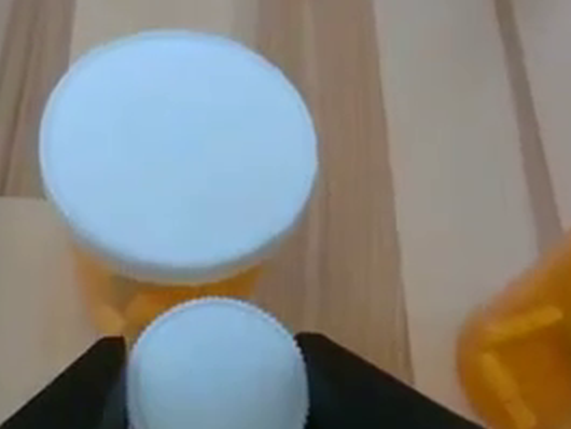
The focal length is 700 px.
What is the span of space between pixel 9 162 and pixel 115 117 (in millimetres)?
79

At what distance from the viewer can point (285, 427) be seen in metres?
0.093

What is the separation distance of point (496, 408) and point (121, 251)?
0.100m

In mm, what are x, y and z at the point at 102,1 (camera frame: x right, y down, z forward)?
(-55, -64, 206)

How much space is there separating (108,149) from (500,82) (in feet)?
0.475

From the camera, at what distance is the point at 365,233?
0.185 metres

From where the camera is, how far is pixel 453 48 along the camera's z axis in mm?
222

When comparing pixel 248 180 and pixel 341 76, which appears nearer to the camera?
pixel 248 180

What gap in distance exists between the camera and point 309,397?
0.312 feet

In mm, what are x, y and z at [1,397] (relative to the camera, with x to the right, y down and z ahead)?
(-63, 41, 146)

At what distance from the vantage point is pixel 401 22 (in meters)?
0.223

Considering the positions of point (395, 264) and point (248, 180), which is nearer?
point (248, 180)

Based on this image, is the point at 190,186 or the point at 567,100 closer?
the point at 190,186

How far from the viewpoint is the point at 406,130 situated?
0.204m

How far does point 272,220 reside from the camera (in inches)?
4.23

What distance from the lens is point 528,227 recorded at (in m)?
0.196

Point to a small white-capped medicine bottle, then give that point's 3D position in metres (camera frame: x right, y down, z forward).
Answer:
(218, 391), at (-0.009, 0.024, 0.093)

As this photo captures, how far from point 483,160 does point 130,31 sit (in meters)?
0.105
